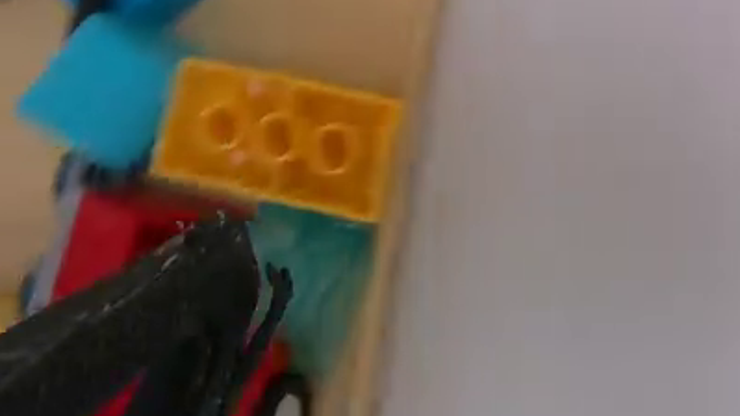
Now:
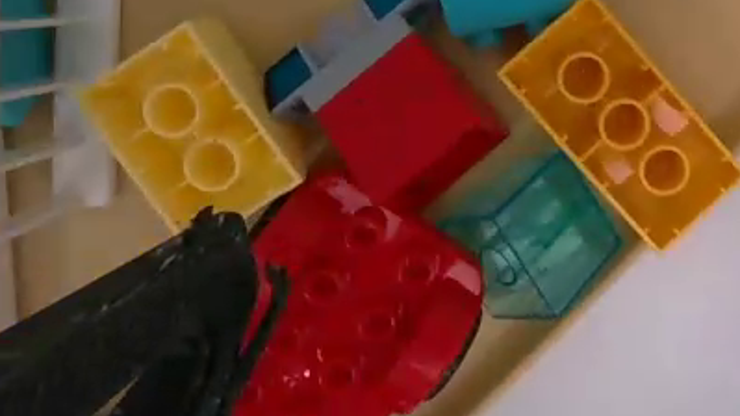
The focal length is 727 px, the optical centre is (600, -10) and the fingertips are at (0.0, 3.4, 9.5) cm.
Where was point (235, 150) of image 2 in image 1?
out of view
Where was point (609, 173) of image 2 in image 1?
[293, 183]
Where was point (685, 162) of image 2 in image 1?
[347, 129]
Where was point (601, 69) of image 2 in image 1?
[234, 108]
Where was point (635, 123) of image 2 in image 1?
[287, 129]
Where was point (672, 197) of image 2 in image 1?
[356, 164]
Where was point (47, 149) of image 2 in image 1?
out of view
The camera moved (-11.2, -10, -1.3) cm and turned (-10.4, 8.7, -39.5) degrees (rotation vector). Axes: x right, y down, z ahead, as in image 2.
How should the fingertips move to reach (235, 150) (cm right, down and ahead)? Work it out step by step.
Same point in image 1: out of view, so can't triangulate
Estimated depth ≈ 17.5 cm
Right of the camera = (x - centre x) * depth / focal length = (235 - 600) * 17.5 / 727 = -8.8 cm
Down from the camera = (y - centre y) * depth / focal length = (150 - (-10)) * 17.5 / 727 = 3.9 cm
Offset = (right, down, depth) - fingertips = (-8.8, 3.9, 17.5) - (0.0, 3.4, 9.5) = (-8.8, 0.5, 8.0) cm
Between the fingers? no
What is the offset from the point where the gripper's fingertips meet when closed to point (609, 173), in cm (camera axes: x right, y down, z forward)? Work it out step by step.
Same point in image 1: (293, 183)
Lens distortion: small
Corrected for the turn = (293, 183) rotated by (10.4, -8.7, 39.5) degrees = (149, -228)
Parallax in x = 149 - 609 = -460 px
Pixels from centre = 149 - 600 = -451 px
Depth = (focal length * move right - pixels from centre * move ahead) / parallax = (727 * (-11.2) - (-451) * (-1.3)) / (-460) = (-8142.4 - 586.3) / (-460) = -8728.7 / (-460) = 19.0 cm
Right of the camera = (x - centre x) * depth / focal length = (609 - 600) * 19.0 / 727 = 0.2 cm
Down from the camera = (y - centre y) * depth / focal length = (173 - (-10)) * 19.0 / 727 = 4.8 cm
Offset = (right, down, depth) - fingertips = (0.2, 4.8, 19.0) - (0.0, 3.4, 9.5) = (0.2, 1.4, 9.5) cm
Between the fingers? no
